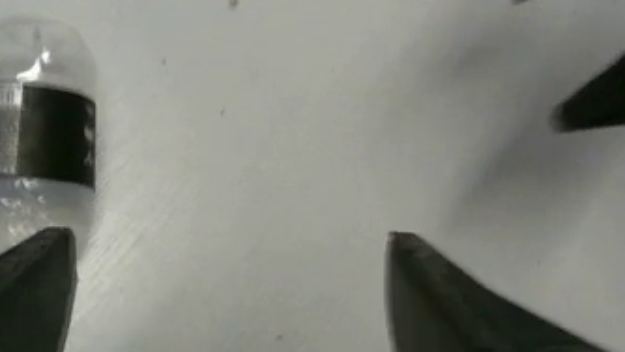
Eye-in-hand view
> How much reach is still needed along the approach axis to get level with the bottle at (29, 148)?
12.7 cm
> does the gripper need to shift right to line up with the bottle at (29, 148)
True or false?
false
